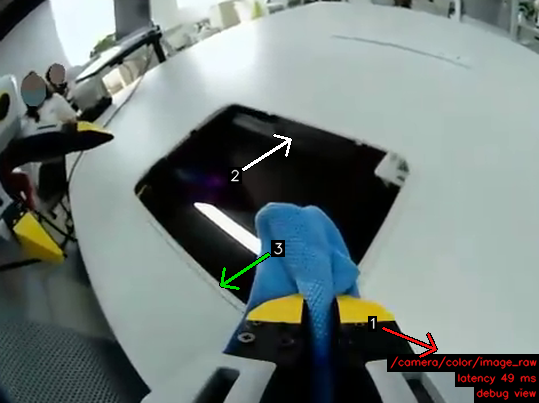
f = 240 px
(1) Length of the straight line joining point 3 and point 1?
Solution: 13.9 cm
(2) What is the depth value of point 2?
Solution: 21.9 cm
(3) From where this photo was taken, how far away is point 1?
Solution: 9.4 cm
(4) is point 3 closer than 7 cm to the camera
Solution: no
